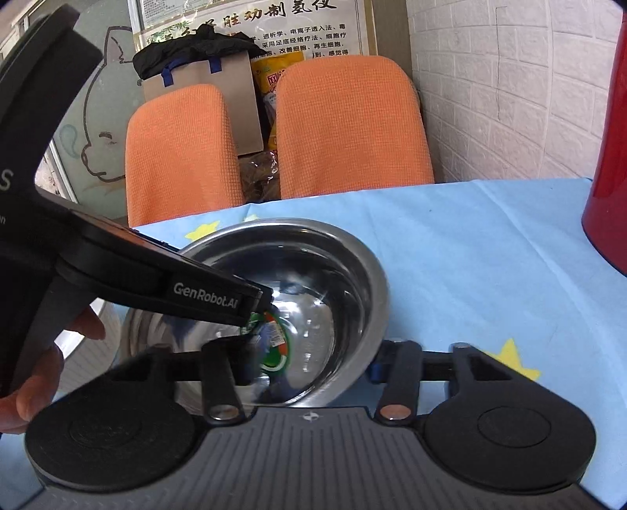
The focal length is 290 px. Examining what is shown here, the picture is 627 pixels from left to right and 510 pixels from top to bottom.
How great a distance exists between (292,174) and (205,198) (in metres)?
0.225

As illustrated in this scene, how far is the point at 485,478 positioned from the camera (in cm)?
3.2

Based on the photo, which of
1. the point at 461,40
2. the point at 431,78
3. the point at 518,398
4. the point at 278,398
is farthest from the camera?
the point at 431,78

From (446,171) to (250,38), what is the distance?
0.857 meters

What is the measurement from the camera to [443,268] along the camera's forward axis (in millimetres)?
195

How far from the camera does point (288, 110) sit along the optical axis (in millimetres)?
641

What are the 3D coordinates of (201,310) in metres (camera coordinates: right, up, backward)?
(-0.038, -0.019, -0.093)

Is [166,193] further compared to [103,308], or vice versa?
[166,193]

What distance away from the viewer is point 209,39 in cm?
76.8

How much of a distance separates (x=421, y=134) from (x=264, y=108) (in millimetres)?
568

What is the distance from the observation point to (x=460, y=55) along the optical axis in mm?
550

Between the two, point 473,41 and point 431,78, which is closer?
point 473,41

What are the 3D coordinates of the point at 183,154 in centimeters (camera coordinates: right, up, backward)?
(-32.2, 25.4, -65.8)

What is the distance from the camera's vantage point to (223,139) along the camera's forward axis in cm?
62.9

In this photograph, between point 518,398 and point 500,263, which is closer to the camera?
point 518,398

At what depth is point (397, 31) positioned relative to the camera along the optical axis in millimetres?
835

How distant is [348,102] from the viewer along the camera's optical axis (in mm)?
634

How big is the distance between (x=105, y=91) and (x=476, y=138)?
4.931ft

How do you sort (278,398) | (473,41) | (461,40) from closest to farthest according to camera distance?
1. (278,398)
2. (473,41)
3. (461,40)

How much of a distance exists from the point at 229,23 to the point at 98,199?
3.769 ft

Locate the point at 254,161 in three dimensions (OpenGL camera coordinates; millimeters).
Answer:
(-190, 312, -920)

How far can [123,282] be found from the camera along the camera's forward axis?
0.234 feet

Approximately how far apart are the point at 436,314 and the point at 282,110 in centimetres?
62.7
